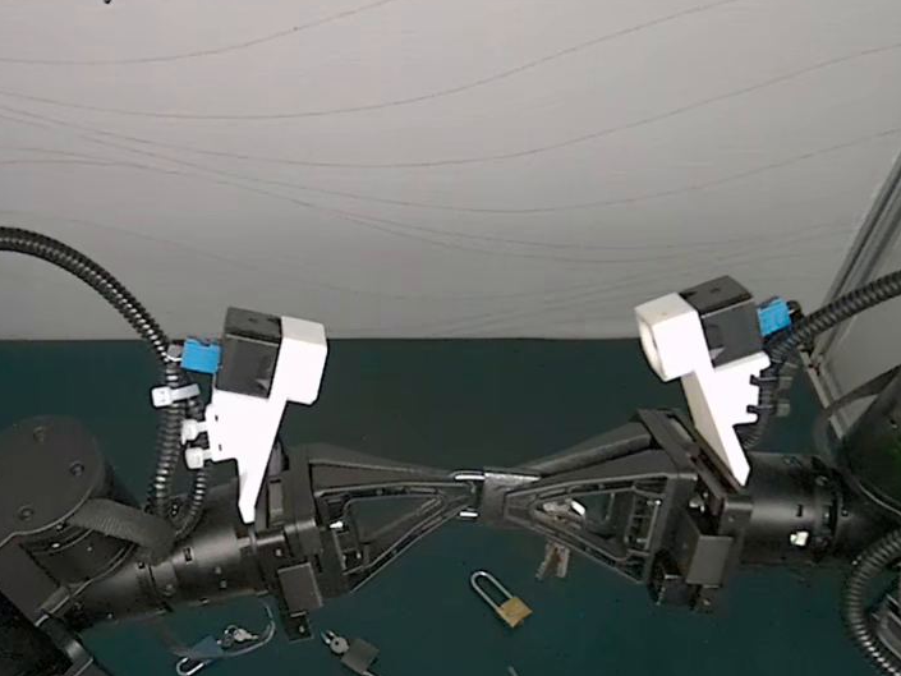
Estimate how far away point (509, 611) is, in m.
0.98
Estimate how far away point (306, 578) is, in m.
0.42
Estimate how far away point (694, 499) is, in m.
0.42
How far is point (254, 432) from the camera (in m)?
0.42
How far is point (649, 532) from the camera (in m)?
0.45
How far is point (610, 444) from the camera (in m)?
0.46
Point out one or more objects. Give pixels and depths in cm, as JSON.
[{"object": "black padlock open shackle", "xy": [362, 653], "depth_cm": 95.0}, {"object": "brass padlock", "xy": [513, 611], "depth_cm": 98.0}]
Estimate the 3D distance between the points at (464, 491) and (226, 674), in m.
0.56
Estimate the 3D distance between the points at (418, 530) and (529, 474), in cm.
6.1
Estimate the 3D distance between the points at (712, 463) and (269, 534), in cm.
21.5
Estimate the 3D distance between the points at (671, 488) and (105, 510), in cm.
25.5
